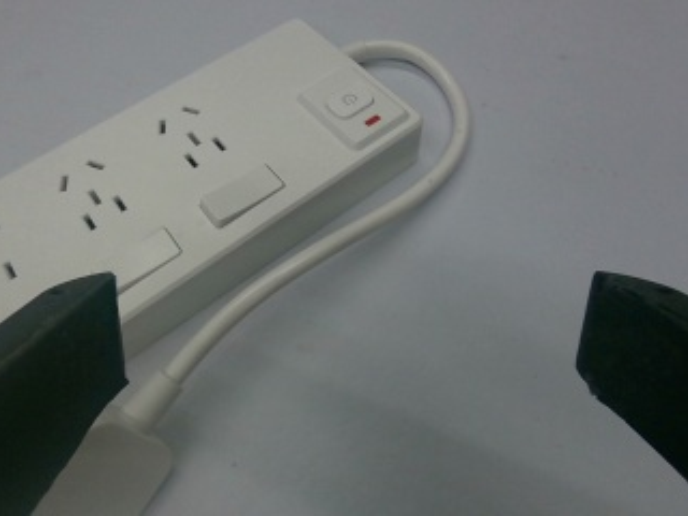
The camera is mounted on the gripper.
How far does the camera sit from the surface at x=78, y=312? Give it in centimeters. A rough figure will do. 7 centimeters.
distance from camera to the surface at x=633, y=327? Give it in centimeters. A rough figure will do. 8 centimeters.
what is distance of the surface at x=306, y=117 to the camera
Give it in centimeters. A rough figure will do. 19 centimeters.
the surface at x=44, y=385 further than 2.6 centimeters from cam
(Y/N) Y.
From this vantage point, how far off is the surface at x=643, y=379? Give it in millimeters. 81 millimeters.
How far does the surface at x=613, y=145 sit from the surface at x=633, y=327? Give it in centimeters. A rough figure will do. 16 centimeters.
